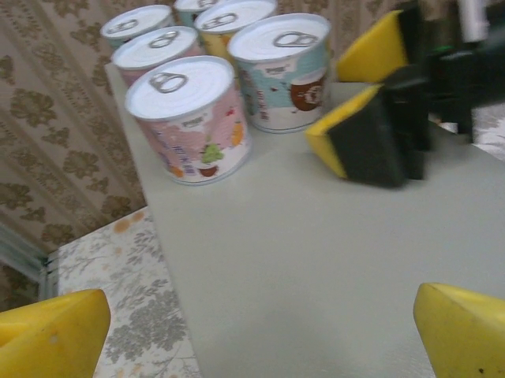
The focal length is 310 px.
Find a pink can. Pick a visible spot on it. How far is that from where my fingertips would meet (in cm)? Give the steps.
Where the fingertips would meet: at (261, 301), depth ≈ 9.4 cm
Pink can: at (189, 118), depth ≈ 18.5 cm
Ahead = object depth − fingertip depth = 18.5 − 9.4 = 9.1 cm
Right of the fingertips ≈ -4.1 cm
Down from the fingertips ≈ -7.7 cm
Straight-line distance = √(ahead² + right² + down²) = √(9.1² + (-4.1)² + (-7.7)²) = 12.6 cm
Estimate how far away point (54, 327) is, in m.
0.07
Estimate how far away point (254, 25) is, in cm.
24.5
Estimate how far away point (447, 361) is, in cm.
8.0
